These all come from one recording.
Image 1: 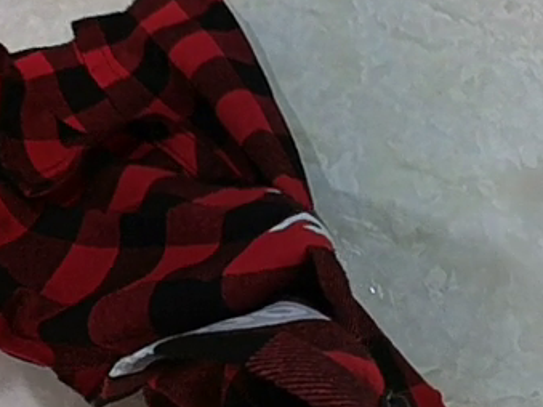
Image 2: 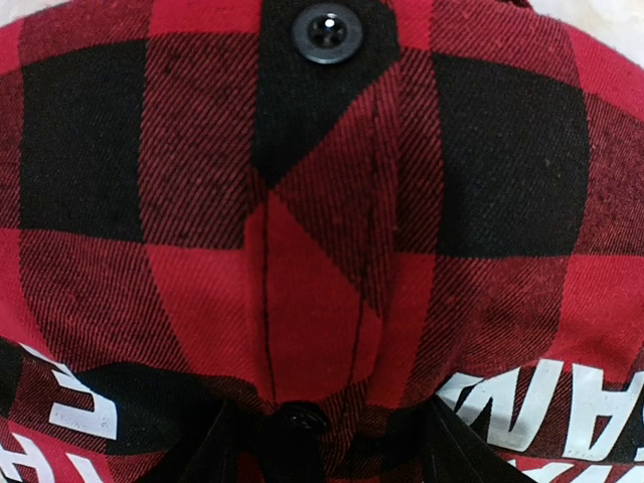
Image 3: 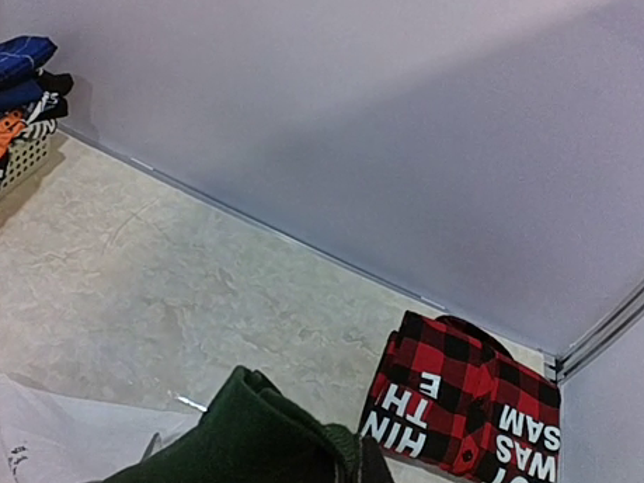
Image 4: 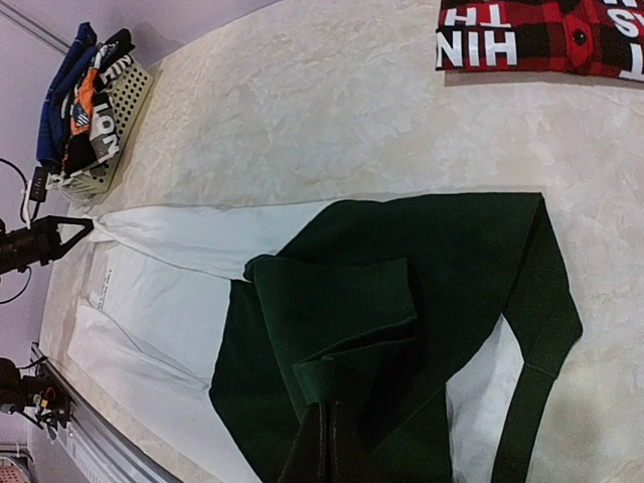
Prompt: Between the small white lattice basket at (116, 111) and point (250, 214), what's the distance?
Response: Approximately 0.443 m.

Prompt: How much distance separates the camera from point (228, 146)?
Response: Approximately 0.408 m.

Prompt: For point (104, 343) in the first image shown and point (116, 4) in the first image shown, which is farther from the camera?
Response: Point (116, 4) in the first image shown.

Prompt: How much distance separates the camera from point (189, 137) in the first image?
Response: Approximately 0.400 m.

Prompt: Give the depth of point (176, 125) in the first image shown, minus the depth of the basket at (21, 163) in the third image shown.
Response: -0.185 m.

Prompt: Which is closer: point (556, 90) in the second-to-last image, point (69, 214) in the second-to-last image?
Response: Point (556, 90) in the second-to-last image.

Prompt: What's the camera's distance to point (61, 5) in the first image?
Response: Approximately 0.513 m.

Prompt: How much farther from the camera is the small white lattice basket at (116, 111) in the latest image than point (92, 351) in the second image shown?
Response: 0.478 m.

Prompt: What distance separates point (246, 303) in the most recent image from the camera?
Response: Approximately 0.315 m.

